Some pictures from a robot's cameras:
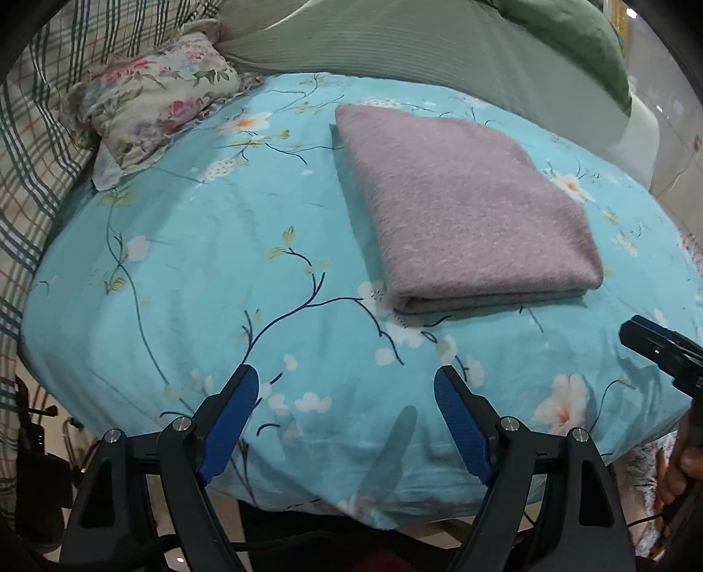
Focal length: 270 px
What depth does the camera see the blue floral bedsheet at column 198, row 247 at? approximately 19.3 centimeters
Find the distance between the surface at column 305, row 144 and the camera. approximately 30.4 centimeters
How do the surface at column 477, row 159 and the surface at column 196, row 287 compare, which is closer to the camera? the surface at column 196, row 287
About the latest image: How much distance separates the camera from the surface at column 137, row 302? approximately 15.8 centimeters
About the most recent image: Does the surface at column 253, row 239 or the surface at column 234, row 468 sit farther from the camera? the surface at column 253, row 239
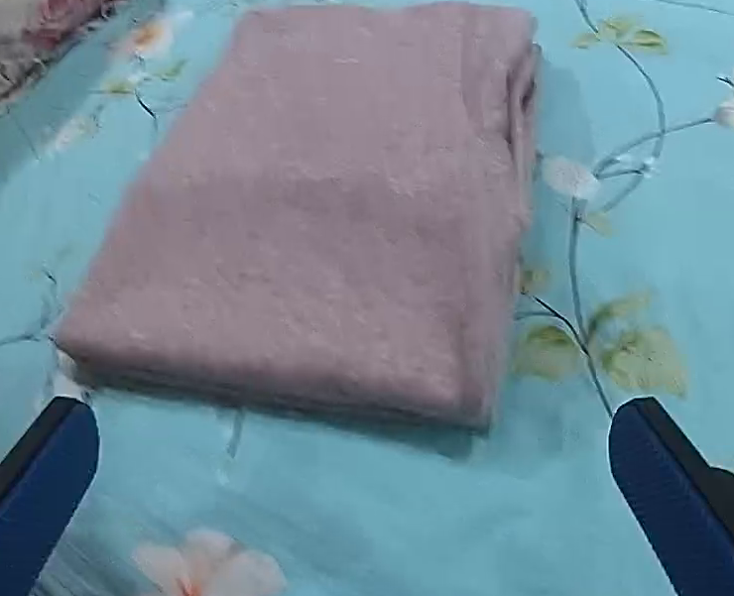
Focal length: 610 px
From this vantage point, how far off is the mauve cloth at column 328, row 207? approximately 28.5 centimeters
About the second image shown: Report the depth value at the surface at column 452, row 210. approximately 26.5 centimeters
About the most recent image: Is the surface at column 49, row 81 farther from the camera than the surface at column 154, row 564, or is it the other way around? the surface at column 49, row 81
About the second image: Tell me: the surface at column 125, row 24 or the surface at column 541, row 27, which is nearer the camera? the surface at column 541, row 27
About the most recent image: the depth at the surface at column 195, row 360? approximately 26.3 centimeters
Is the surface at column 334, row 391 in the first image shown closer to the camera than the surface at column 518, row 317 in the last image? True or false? true
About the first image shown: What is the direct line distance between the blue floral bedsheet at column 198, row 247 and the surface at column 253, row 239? approximately 4.7 centimeters
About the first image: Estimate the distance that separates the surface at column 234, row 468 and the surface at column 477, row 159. approximately 31.5 centimeters
